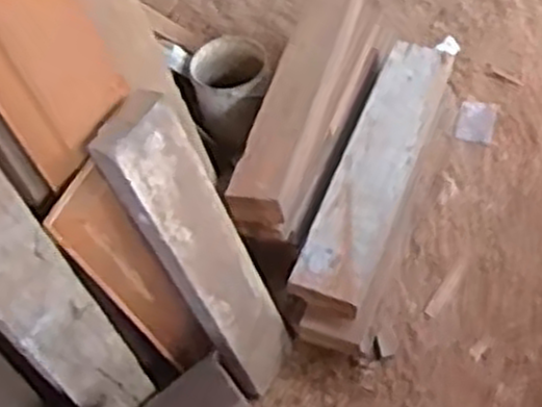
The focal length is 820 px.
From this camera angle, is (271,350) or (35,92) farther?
(271,350)

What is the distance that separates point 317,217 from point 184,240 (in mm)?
443

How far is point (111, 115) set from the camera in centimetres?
115.8

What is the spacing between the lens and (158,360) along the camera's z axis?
1459 mm

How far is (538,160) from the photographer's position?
5.961 feet

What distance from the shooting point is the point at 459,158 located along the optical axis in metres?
1.839

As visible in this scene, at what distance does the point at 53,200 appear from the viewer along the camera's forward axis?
1.150m

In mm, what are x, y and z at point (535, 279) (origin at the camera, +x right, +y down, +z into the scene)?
(536, 152, 1675)

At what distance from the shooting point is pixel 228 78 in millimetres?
1840

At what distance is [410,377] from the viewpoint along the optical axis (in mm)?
1593

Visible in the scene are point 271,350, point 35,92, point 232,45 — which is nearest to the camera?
point 35,92

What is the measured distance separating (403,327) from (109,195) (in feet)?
2.336

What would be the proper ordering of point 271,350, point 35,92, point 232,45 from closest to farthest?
point 35,92 → point 271,350 → point 232,45

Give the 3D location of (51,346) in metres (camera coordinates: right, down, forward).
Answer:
(-0.313, 0.202, 1.187)

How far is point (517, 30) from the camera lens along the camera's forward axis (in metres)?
2.069

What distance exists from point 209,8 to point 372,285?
100.2 centimetres

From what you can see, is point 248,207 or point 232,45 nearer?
point 248,207

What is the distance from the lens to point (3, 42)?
1.006m

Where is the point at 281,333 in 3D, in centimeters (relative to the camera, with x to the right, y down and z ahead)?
(1.9, 23.9, 153.5)

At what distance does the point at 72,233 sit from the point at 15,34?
0.303 m

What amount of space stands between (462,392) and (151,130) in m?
0.806

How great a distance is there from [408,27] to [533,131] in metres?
0.408
